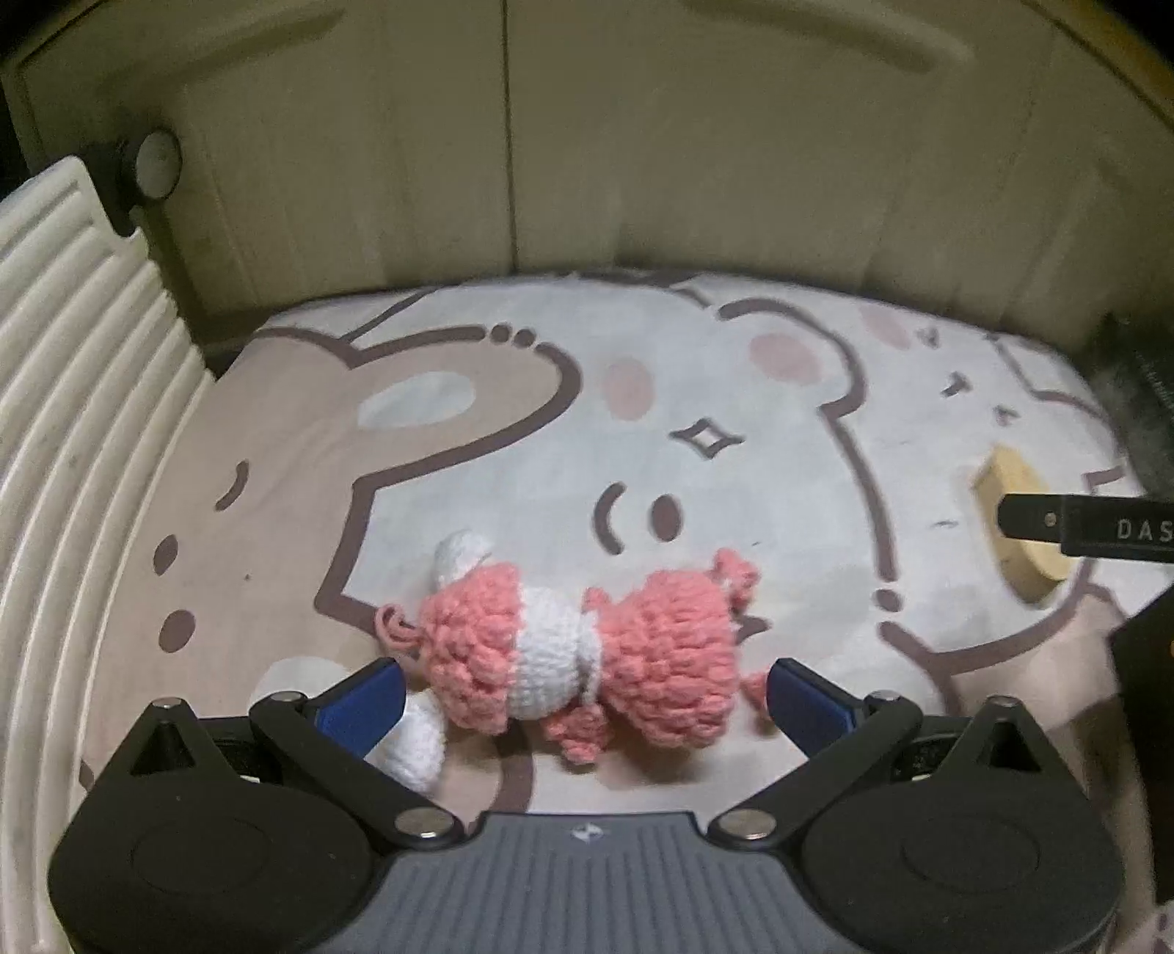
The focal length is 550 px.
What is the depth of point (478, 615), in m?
0.162
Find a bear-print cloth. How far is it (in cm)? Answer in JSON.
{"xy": [617, 425], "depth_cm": 27.0}
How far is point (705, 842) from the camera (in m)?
0.058
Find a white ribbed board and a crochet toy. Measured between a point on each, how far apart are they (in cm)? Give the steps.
White ribbed board: pixel (140, 379), depth ≈ 23.6 cm
Crochet toy: pixel (503, 647), depth ≈ 15.7 cm
Offset across the image ≈ 27.1 cm
Depth offset = 23.6 - 15.7 = 7.9 cm
Total distance = √(offset across the image² + depth offset²) = √(27.1² + 7.9²) = 28.2 cm
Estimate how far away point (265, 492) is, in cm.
24.7
